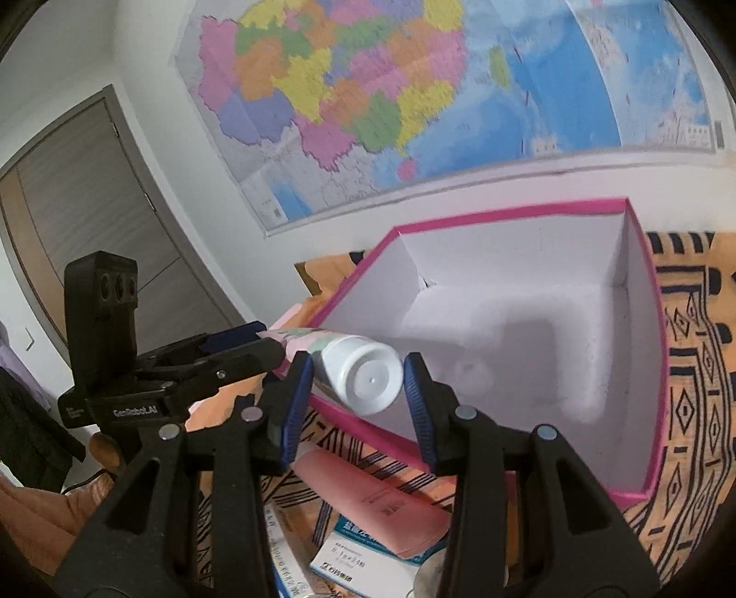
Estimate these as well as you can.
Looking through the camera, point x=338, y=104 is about 13.3 inches away.
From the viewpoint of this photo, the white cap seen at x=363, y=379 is 4.5 inches away.
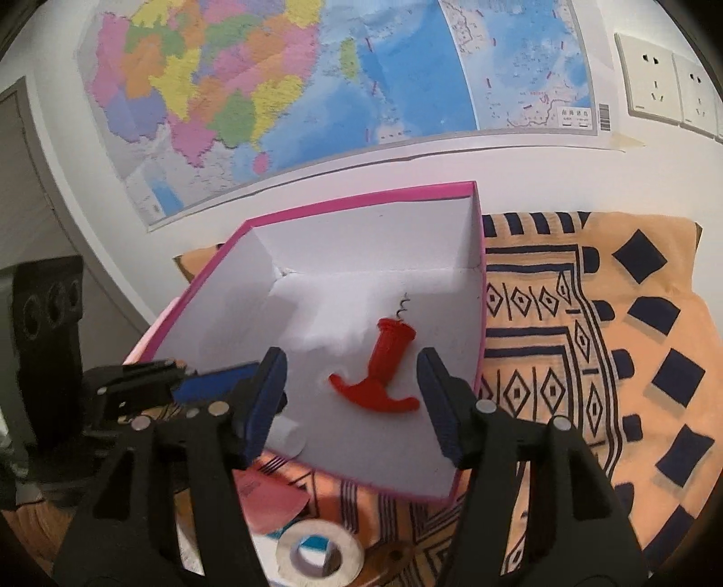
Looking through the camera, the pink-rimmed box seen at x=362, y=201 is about 10.8 inches away.
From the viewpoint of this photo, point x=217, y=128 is 12.6 inches away.
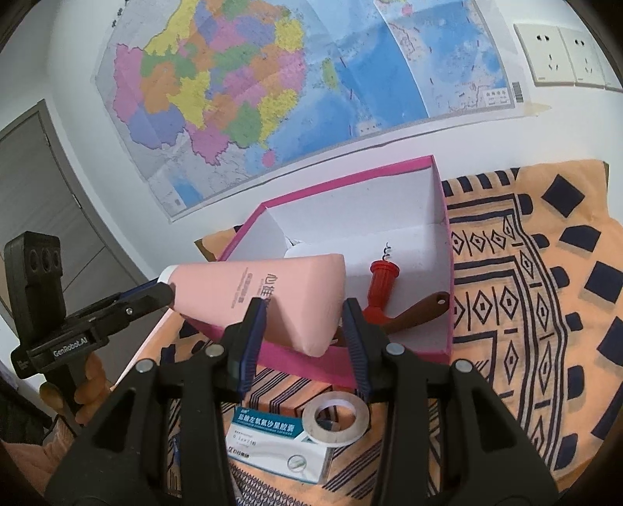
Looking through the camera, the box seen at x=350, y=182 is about 12.6 inches away.
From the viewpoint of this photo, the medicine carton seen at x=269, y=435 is 6.9 inches away.
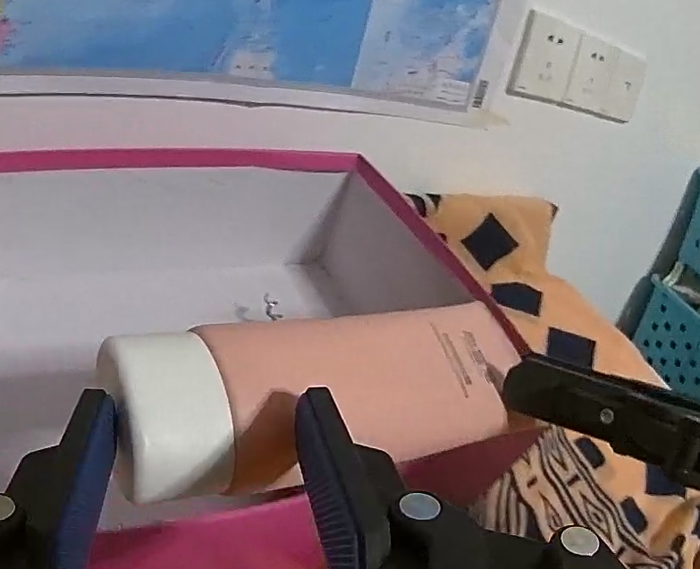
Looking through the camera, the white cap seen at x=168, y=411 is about 4.3 inches away.
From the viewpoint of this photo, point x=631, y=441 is 6.2 inches away.
